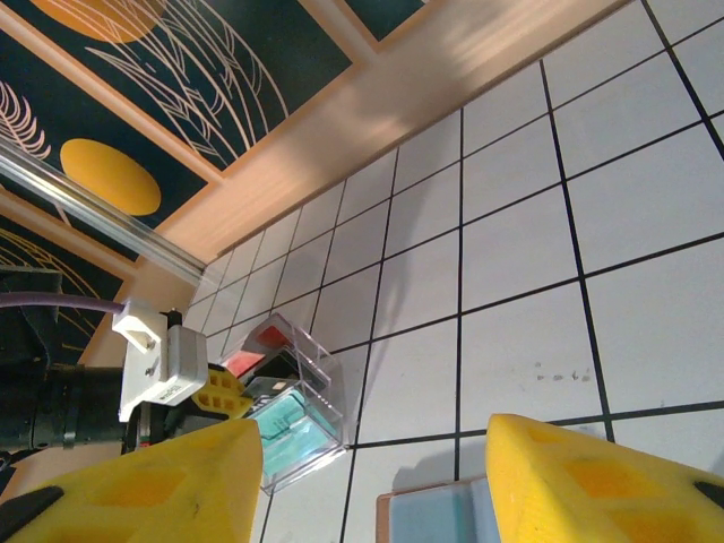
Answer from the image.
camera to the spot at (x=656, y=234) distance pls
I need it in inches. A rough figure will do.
11
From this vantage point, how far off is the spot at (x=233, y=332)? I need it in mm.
658
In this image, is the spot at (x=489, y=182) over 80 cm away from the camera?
no
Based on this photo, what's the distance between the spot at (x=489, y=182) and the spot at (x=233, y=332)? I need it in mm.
422
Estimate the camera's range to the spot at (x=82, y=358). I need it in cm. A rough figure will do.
77
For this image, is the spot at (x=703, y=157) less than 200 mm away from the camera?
no
